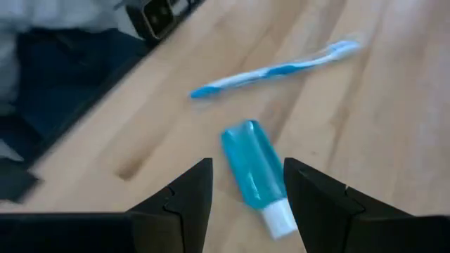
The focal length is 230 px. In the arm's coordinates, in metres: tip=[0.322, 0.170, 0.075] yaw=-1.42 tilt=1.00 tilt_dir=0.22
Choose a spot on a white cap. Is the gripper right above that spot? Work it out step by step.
White cap: at (280, 218)
Going straight down, the gripper lands at: (251, 211)
Error right in the picture ≈ 0.019 m
Error up in the picture ≈ -0.008 m
Picture right, in the arm's axes = (cos(yaw), sin(yaw)) = (cos(-1.42), sin(-1.42)) = (0.150, -0.989)
Picture up, in the arm's axes = (-sin(yaw), cos(yaw)) = (0.989, 0.150)
Move = error right * picture right + error up * picture up = 0.019 * (0.150, -0.989) + (-0.008) * (0.989, 0.150) = (-0.005, -0.020) m
Target = tip + move = (0.322, 0.170) + (-0.005, -0.020) = (0.317, 0.150) m
Length of the move = sqrt((-0.005)^2 + (-0.020)^2) = 0.021 m
Lined up (within 0.02 m)? 0.021 >= 0.02, so no
